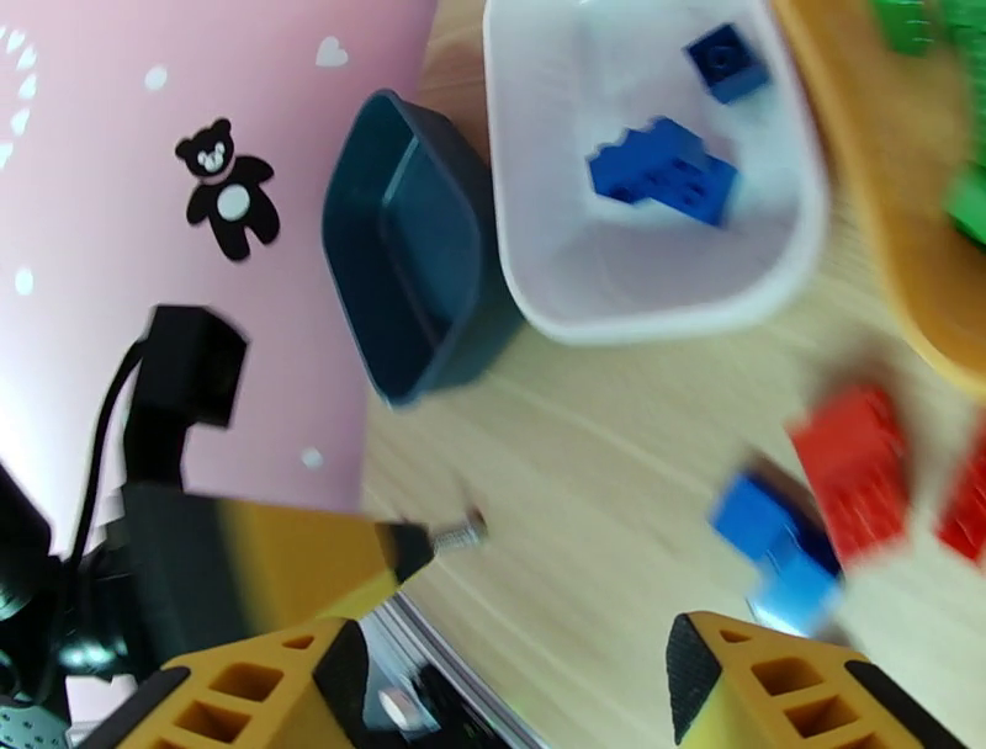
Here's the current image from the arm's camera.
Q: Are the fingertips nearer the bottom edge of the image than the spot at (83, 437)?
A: Yes.
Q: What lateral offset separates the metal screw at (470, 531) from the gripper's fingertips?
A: Roughly 3.3 cm to the left.
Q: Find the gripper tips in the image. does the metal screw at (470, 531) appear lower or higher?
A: In the image, the metal screw at (470, 531) appears higher than the gripper tips.
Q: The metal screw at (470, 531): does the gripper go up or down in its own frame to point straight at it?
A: It's down in the gripper's frame.
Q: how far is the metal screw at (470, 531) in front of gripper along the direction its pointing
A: 23.9 cm from the fingertips.
